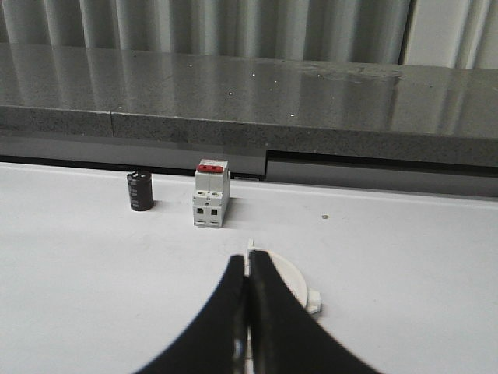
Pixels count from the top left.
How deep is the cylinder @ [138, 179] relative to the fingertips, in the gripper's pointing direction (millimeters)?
~361 mm
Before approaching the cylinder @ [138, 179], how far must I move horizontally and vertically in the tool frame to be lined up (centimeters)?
Left by 14.4 cm and down by 10.3 cm
